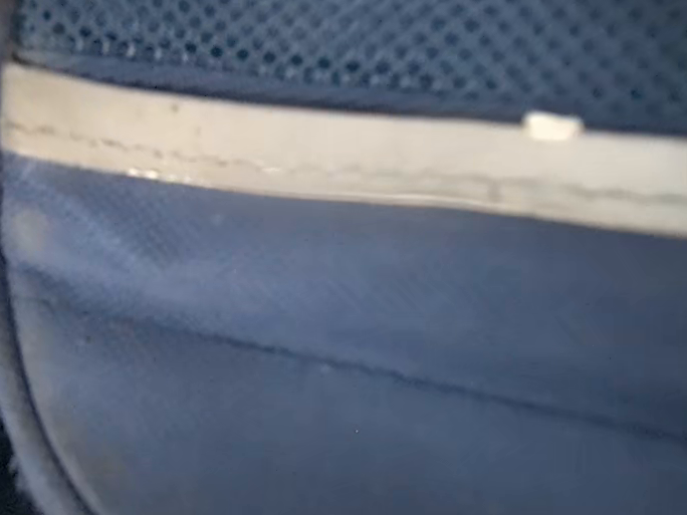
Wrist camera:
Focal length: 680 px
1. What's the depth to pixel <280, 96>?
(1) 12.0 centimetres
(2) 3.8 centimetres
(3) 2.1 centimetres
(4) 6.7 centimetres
(4) 6.7 centimetres
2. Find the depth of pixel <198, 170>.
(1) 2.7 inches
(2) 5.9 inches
(1) 2.7 inches
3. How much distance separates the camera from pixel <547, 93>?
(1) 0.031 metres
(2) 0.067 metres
(2) 0.067 metres
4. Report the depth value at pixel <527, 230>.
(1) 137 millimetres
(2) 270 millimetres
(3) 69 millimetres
(3) 69 millimetres
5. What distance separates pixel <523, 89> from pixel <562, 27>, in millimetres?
6 millimetres
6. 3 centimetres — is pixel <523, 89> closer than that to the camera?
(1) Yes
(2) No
(2) No
